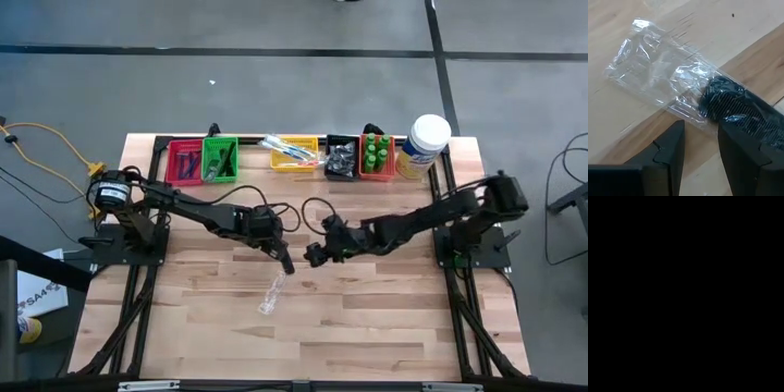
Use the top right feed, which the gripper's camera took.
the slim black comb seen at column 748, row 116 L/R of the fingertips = right
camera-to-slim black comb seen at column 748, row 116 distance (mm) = 105
